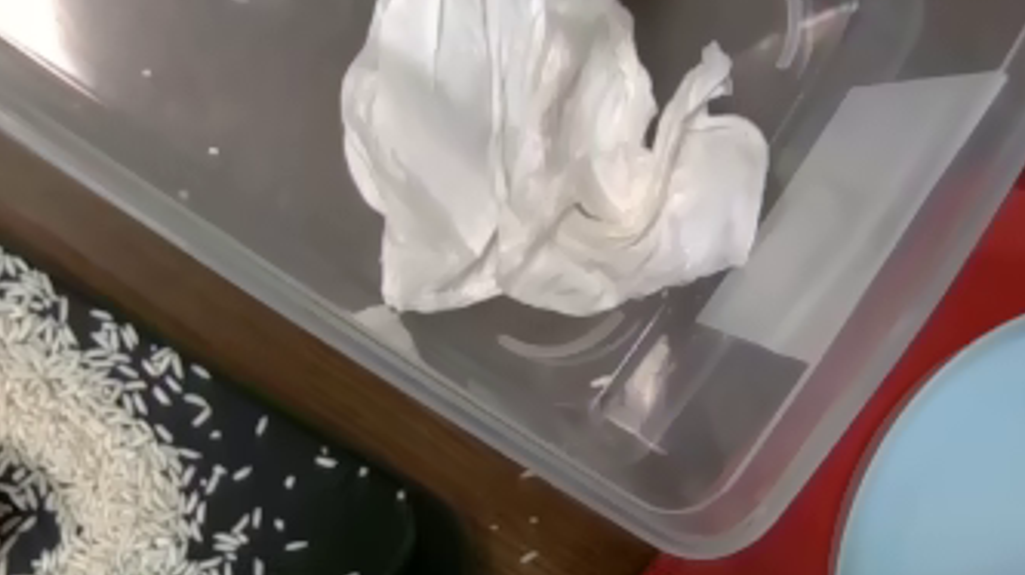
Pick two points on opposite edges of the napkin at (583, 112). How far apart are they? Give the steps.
Physical span ≈ 11.8 cm
Opposite edges: (361, 48), (767, 165)
Span in pixels = sqrt((767 - 361)^2 + (165 - 48)^2) = 423 px
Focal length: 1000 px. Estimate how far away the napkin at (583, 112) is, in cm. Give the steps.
Distance from the camera = focal length * physical span / span in pixels = 1000 * 11.8 / 423 = 27.9 cm
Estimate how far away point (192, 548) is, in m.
0.285
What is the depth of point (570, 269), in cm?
27.4
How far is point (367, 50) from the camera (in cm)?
27.2
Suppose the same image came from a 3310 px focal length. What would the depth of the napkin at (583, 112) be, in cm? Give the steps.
Distance from the camera = focal length * physical span / span in pixels = 3310 * 11.8 / 423 = 92.3 cm
